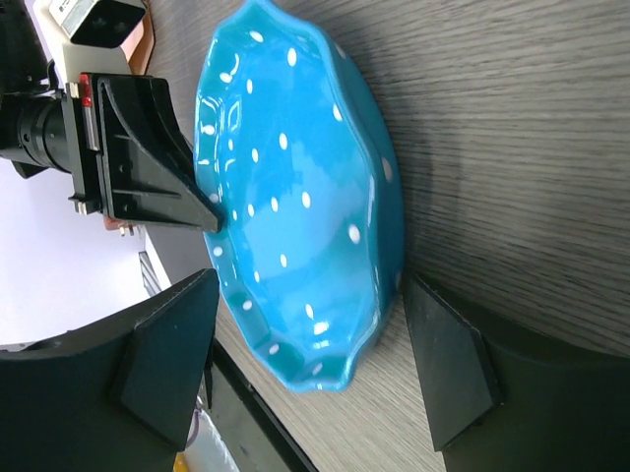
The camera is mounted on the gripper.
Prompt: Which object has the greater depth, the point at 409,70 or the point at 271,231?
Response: the point at 271,231

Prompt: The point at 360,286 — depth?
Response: 0.168 metres

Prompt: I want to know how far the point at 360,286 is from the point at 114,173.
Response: 0.200 metres

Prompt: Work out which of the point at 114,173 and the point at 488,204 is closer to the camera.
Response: the point at 488,204

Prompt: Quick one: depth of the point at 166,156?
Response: 0.271 metres

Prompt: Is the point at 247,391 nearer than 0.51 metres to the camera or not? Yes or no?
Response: yes

